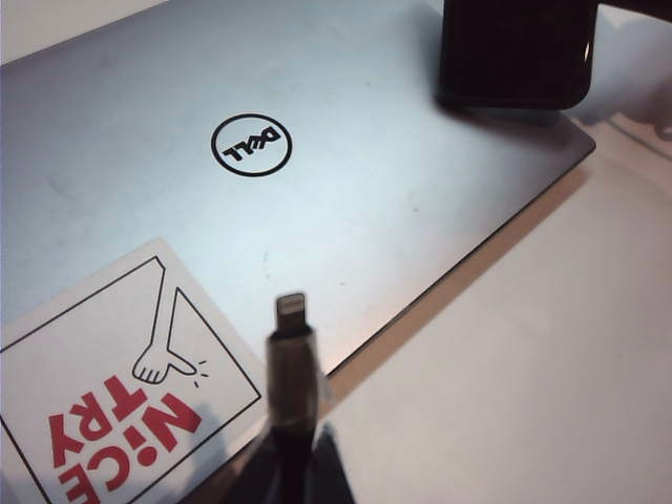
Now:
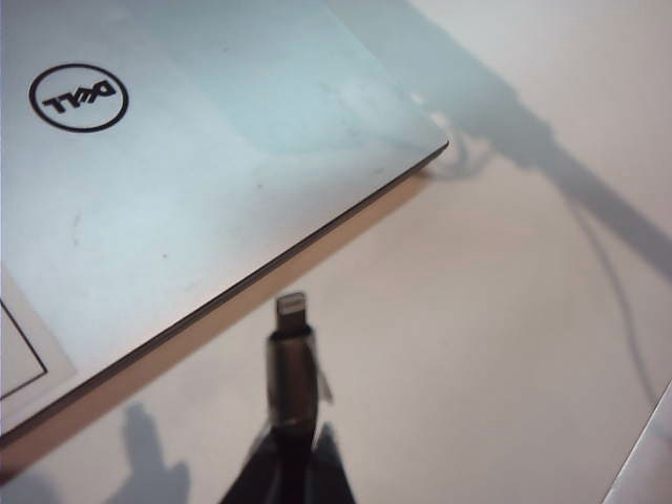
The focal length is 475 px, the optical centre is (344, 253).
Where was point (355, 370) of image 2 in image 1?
[528, 388]
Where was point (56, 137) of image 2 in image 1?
[236, 182]
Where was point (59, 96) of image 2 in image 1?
[235, 145]
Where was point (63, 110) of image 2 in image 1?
[240, 158]
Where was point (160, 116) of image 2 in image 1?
[319, 153]
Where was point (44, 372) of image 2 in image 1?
[257, 395]
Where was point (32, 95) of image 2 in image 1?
[213, 146]
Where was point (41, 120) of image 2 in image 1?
[223, 168]
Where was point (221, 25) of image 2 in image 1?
[360, 61]
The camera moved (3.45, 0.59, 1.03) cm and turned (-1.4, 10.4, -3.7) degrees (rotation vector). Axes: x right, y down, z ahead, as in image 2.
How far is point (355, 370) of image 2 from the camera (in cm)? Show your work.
Match in image 1: (528, 388)
Lens distortion: small
Without the rotation = (528, 388) rotated by (1.4, -10.4, 3.7) degrees = (426, 377)
Disparity in x = 426 - 355 = 71 px
Pixels from centre = 426 - 344 = 82 px
Depth = (focal length * move right - pixels from centre * move ahead) / disparity = (475 * 3.45 - 82 * 1.03) / 71 = (1638.75 - 84.46) / 71 = 1554.29 / 71 = 21.9 cm
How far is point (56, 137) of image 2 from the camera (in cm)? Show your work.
Match in image 1: (236, 182)
Lens distortion: small
Without the rotation = (236, 182) rotated by (1.4, -10.4, 3.7) degrees = (145, 155)
Disparity in x = 145 - 56 = 89 px
Pixels from centre = 145 - 344 = -199 px
Depth = (focal length * move right - pixels from centre * move ahead) / disparity = (475 * 3.45 - (-199) * 1.03) / 89 = (1638.75 - (-204.97)) / 89 = 1843.72 / 89 = 20.7 cm
